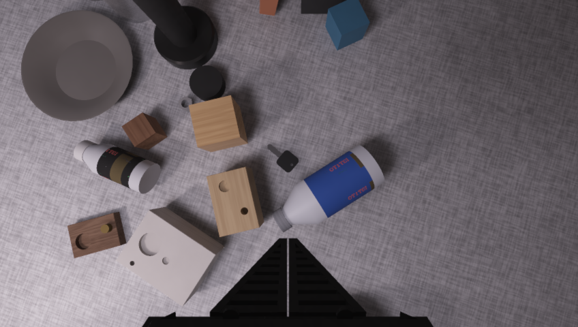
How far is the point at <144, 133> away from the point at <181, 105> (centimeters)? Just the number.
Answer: 6.6
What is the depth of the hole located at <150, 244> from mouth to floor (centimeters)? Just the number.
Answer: 0.5
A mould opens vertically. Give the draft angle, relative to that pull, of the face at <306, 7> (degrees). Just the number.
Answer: 0
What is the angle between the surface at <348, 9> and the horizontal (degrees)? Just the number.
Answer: 0
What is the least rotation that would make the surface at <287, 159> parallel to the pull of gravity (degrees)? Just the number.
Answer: 90
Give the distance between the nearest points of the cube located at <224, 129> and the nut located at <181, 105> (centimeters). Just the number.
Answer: 1.8
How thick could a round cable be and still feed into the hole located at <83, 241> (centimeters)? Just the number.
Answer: 2.3
